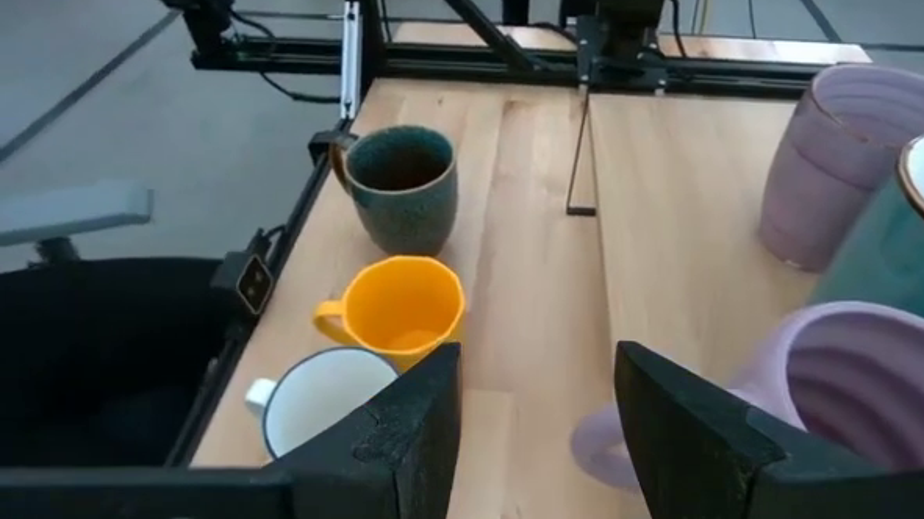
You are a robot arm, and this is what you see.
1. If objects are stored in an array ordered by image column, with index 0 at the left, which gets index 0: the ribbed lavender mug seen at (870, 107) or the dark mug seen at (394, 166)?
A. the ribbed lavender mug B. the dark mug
B.
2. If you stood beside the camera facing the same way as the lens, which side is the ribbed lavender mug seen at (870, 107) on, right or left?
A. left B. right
B.
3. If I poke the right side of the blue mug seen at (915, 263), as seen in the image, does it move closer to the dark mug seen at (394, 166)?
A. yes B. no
A.
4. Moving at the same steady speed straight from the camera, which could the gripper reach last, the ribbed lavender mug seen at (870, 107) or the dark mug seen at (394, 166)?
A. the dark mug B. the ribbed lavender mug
A.
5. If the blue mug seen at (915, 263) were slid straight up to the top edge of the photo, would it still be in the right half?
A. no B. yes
B.
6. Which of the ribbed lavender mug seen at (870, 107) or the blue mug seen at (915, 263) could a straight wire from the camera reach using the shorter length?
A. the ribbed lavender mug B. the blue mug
B.
